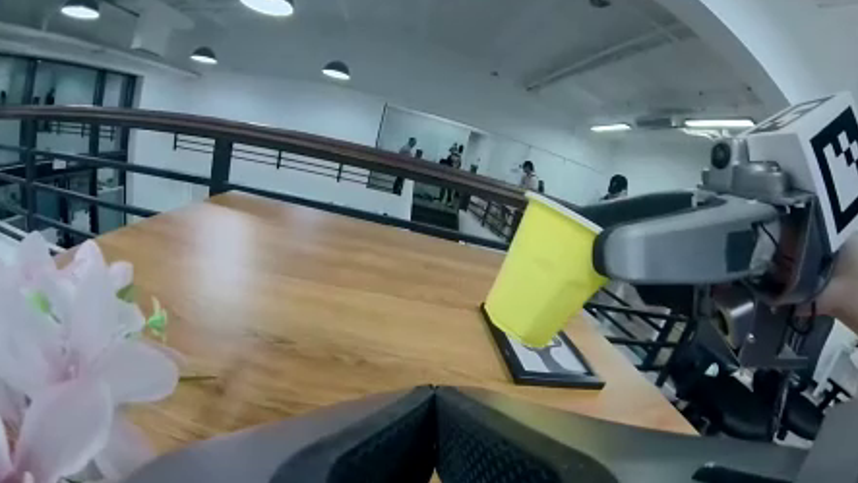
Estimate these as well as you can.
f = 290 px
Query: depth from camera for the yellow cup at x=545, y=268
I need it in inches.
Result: 5.8 in
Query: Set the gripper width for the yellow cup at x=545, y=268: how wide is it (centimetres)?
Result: 5.4 cm
